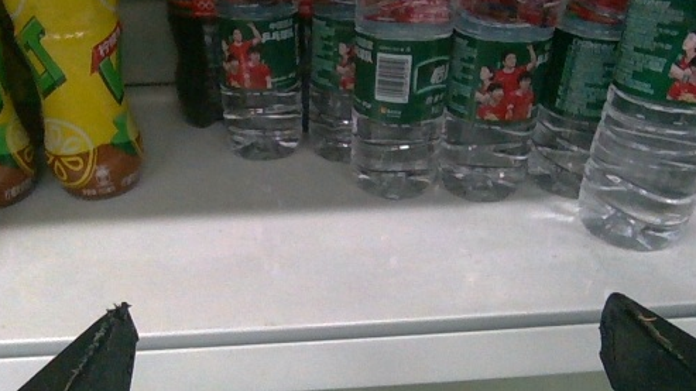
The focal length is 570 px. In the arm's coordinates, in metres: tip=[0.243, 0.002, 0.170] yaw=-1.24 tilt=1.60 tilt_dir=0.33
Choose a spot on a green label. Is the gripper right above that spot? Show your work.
Green label: pixel (685, 48)
Where the gripper would land: below the picture
Gap right in the picture ~ 0.181 m
Gap up in the picture ~ 0.206 m
Picture right, in the arm's axes = (cos(yaw), sin(yaw)) = (cos(-1.24), sin(-1.24)) = (0.325, -0.946)
Picture up, in the arm's axes = (-sin(yaw), cos(yaw)) = (0.946, 0.325)
Move = gap right * picture right + gap up * picture up = 0.181 * (0.325, -0.946) + 0.206 * (0.946, 0.325) = (0.254, -0.104) m
Goal = tip + move = (0.243, 0.002) + (0.254, -0.104) = (0.497, -0.102) m
Length of the move = sqrt(0.254**2 + (-0.104)**2) = 0.274 m
Lined up (within 0.02 m)? 0.274 >= 0.02, so no
